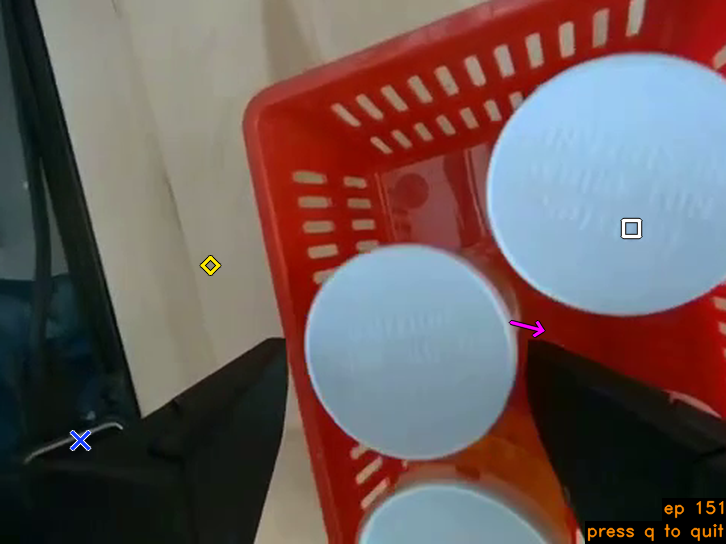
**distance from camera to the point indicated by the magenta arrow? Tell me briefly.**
Somewhere near 15.1 cm.

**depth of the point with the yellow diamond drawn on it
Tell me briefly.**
20.1 cm.

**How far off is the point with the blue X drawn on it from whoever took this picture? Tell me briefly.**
19.8 cm.

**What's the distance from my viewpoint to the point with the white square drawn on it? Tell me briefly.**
8.1 cm from the camera.

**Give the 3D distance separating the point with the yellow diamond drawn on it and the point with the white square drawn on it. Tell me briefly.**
Around 16.1 cm, point to point.

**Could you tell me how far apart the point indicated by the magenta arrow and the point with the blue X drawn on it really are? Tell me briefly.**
Straight line: 18.3 cm.

